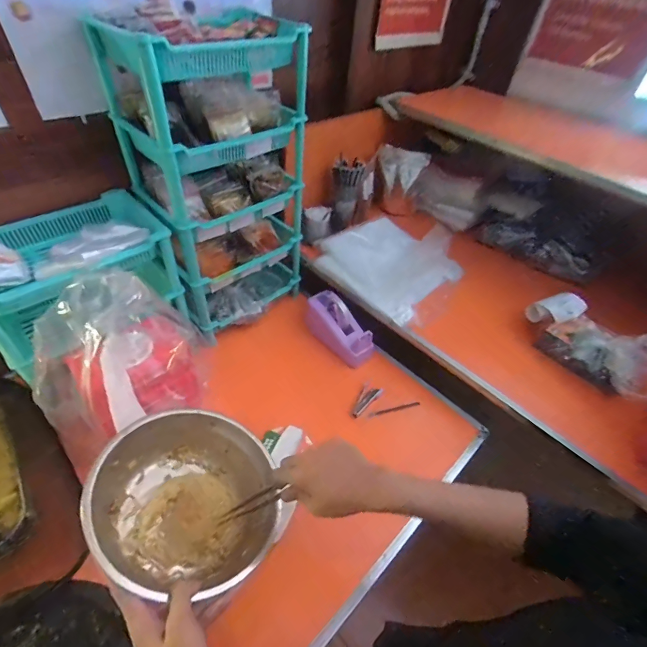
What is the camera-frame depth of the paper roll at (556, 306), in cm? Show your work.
Opposite edges: (527, 319), (584, 300)
Actual size across the line of sight ≈ 13.5 cm
Size in the image = sqrt((584 - 527)^2 + (319 - 300)^2) = 60 px
Focal length ≈ 360 px
Depth = focal length * actual size / size in the image = 360 * 13.5 / 60 = 81.0 cm
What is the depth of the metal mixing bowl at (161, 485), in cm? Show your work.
Opposite edges: (80, 506), (282, 506)
Actual size across the line of sight ≈ 27.1 cm
Size in the image = 282 - 80 = 202 px
Depth = focal length * actual size / size in the image = 360 * 27.1 / 202 = 48.3 cm
